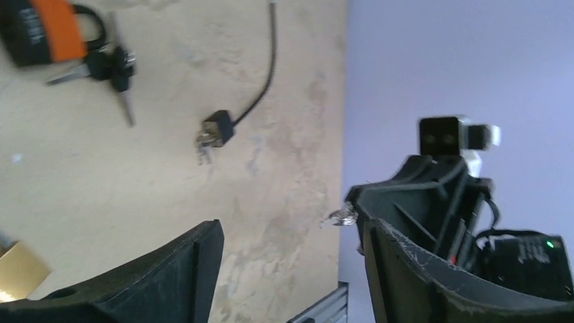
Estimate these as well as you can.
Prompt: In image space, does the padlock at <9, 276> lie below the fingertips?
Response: Yes.

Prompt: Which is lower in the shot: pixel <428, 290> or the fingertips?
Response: Pixel <428, 290>.

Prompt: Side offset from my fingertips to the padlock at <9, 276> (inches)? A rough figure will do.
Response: Left: 8 in.

